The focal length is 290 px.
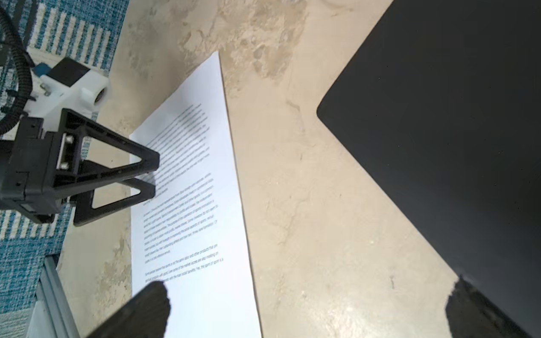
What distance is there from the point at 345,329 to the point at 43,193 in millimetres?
230

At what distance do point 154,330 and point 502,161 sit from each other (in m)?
0.161

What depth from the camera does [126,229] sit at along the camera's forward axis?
0.420m

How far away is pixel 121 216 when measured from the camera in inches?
17.11

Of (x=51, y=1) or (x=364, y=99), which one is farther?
(x=51, y=1)

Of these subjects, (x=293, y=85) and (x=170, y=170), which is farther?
(x=170, y=170)

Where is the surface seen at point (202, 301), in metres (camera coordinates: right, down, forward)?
(-0.060, 0.113, 0.293)

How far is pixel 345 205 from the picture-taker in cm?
19.3

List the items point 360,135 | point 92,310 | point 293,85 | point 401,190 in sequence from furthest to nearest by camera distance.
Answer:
point 92,310
point 293,85
point 360,135
point 401,190

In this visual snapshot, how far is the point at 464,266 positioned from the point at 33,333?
0.762 m

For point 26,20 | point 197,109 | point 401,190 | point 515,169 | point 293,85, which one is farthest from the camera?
point 26,20

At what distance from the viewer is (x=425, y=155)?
15.7 centimetres

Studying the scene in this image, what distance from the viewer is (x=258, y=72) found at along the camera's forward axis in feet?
0.869

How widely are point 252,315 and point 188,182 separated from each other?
0.145 m

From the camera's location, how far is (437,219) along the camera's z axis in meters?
0.151

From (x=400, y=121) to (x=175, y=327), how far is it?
28.6 centimetres

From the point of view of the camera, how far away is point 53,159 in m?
0.241

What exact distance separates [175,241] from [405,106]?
10.63 inches

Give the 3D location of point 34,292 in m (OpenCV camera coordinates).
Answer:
(-0.456, 0.221, 0.665)

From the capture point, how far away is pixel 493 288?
132 mm

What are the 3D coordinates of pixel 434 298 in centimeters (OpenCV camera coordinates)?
(8.9, 6.5, 15.3)

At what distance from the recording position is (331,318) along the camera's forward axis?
7.71 inches

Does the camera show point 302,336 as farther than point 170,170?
No
